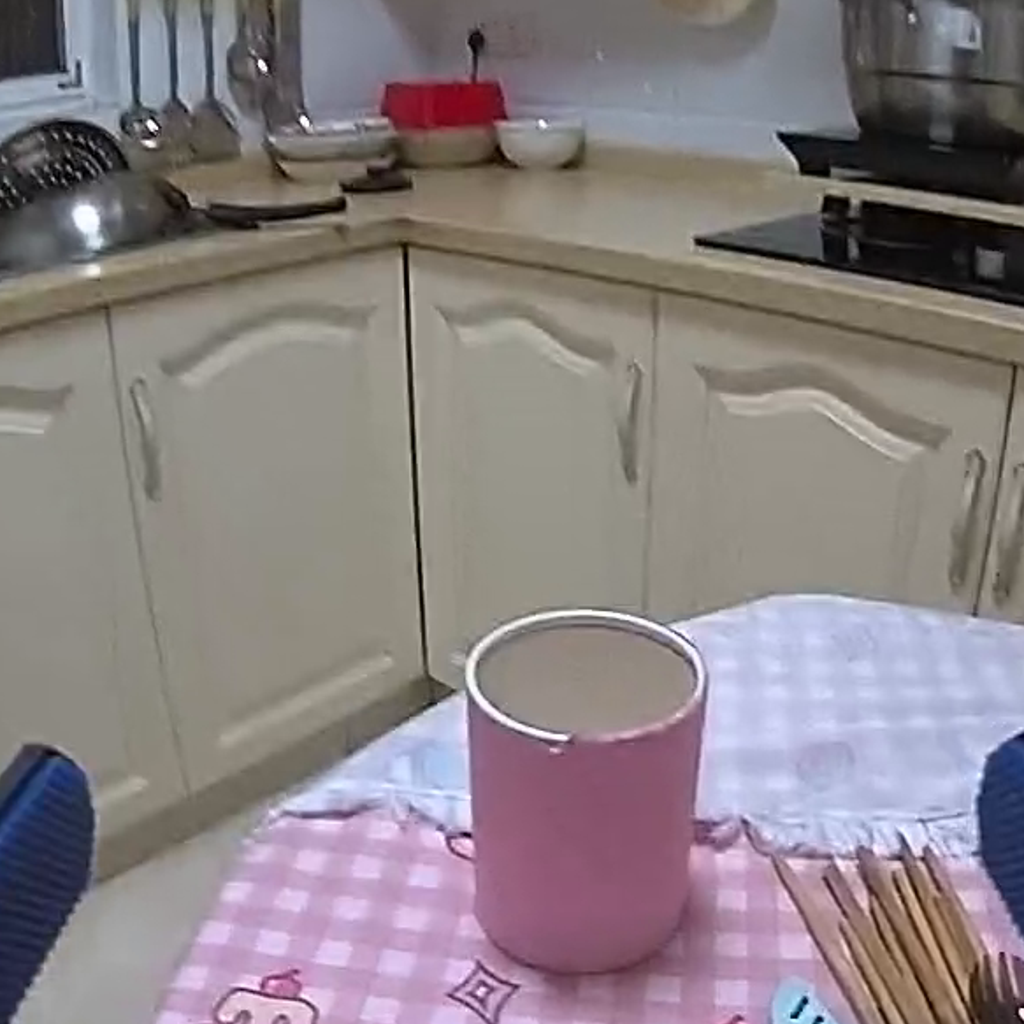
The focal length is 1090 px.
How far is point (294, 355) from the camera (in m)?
1.320
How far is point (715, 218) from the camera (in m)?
1.347
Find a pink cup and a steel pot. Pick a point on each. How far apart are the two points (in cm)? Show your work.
Pink cup: pixel (605, 771), depth ≈ 32.3 cm
Steel pot: pixel (956, 18), depth ≈ 103.1 cm
Offset across the image ≈ 70.4 cm
Depth offset = 103.1 - 32.3 = 70.8 cm
Straight-line distance = √(offset across the image² + depth offset²) = √(70.4² + 70.8²) = 99.8 cm
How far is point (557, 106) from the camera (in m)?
1.893
